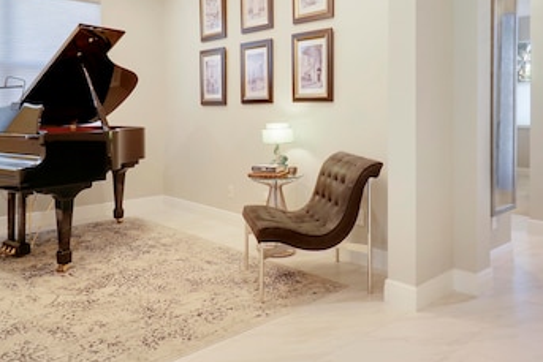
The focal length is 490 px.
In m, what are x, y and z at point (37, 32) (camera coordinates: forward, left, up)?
(5.31, 2.57, 1.65)

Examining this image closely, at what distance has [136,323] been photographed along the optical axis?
301cm

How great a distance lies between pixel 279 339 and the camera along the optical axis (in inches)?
109

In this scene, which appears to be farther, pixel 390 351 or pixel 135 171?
pixel 135 171

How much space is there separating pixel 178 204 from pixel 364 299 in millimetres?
3464

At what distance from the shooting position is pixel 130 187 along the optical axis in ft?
20.2

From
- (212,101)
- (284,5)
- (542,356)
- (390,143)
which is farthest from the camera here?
(212,101)

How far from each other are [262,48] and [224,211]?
6.15ft

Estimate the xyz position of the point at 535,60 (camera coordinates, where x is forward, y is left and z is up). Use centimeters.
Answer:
(464, -263, 119)

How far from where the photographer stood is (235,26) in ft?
16.9

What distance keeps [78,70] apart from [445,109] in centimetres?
300

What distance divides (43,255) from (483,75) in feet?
12.6

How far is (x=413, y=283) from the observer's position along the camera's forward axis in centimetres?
308

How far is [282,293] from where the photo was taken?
344 cm

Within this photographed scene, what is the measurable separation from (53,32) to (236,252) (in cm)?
329

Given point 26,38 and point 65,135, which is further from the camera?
point 26,38

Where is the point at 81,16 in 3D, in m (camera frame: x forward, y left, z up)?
(5.58, 2.20, 1.92)

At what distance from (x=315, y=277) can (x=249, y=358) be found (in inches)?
50.9

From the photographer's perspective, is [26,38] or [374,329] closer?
[374,329]

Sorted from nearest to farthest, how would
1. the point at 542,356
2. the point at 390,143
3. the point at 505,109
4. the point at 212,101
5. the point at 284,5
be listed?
the point at 542,356
the point at 390,143
the point at 505,109
the point at 284,5
the point at 212,101

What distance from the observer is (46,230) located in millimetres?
5318

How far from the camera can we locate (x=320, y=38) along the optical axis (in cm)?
420

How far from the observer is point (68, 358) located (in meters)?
2.62
